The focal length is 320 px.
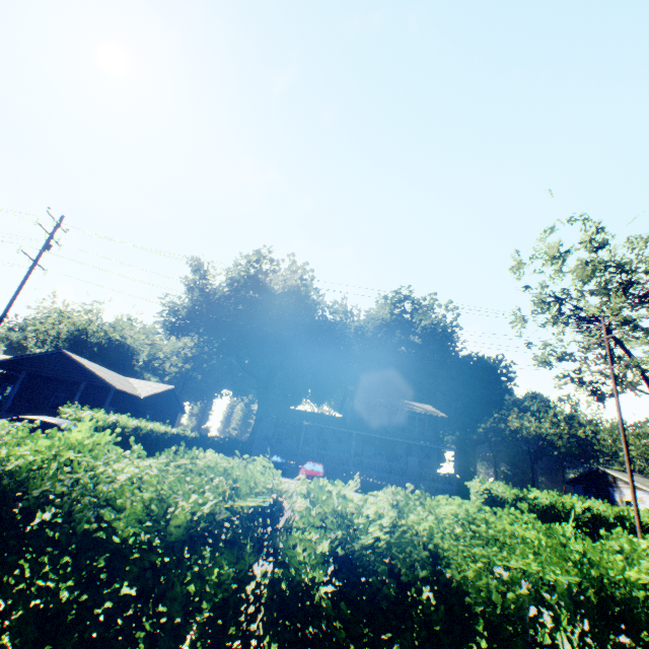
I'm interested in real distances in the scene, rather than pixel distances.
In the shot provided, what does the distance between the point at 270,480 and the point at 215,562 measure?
2.68 feet

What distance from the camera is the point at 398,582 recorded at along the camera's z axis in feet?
6.68

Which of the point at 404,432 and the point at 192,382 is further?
the point at 192,382

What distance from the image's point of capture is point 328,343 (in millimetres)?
47594

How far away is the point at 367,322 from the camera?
2721 inches

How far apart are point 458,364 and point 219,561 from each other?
62766 millimetres

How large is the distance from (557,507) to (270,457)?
22745mm

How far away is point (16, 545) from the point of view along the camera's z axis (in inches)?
71.7

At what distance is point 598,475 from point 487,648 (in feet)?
168

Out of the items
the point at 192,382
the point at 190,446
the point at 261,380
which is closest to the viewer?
the point at 190,446

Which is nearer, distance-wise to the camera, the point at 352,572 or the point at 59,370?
the point at 352,572

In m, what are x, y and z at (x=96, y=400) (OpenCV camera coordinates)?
(-21.74, 7.21, 30.98)

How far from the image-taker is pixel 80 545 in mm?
1937

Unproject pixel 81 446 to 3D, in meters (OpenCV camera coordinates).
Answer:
(-1.65, 0.83, 2.21)

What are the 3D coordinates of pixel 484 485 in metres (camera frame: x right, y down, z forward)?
(8.61, 8.66, 17.48)

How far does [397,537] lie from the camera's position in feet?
6.91

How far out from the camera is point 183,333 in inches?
2256

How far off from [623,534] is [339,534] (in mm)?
3051

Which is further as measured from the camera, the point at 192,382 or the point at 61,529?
the point at 192,382

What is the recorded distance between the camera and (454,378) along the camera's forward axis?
59.0 meters

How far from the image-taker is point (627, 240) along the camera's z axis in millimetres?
18484

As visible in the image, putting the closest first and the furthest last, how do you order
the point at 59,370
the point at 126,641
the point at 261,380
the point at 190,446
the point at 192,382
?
the point at 126,641 < the point at 59,370 < the point at 190,446 < the point at 261,380 < the point at 192,382

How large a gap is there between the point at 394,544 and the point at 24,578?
2123mm
